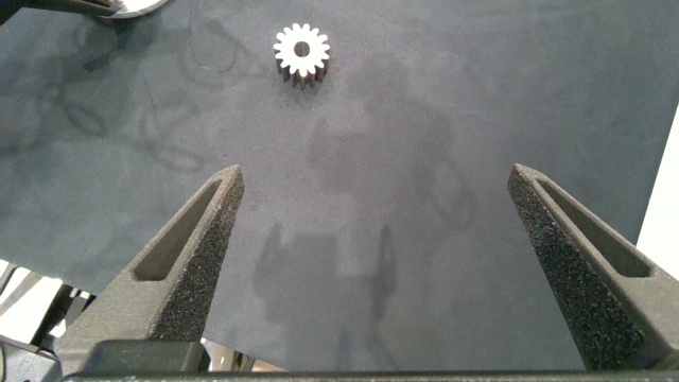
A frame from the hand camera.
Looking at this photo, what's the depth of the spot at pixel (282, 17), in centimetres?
34.0
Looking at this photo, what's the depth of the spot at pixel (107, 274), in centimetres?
30.2
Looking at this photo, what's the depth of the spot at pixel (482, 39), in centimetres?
35.8
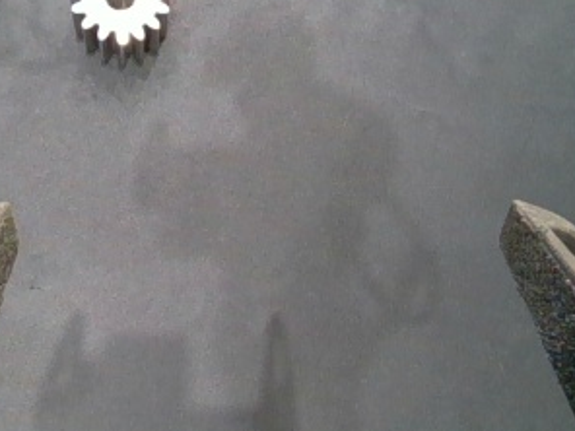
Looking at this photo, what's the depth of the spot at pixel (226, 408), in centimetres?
31.7
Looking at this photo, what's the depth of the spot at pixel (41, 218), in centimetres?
31.1
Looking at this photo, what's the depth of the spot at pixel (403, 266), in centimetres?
35.2
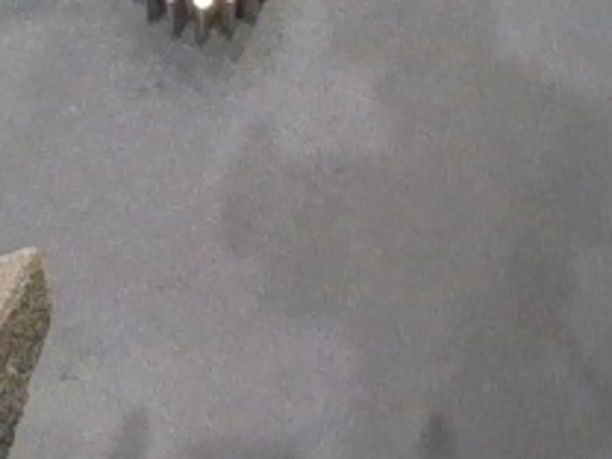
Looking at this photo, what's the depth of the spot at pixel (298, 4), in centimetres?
34.9
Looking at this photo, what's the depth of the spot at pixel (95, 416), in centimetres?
31.6
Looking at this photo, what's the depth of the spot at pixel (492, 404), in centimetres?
32.7
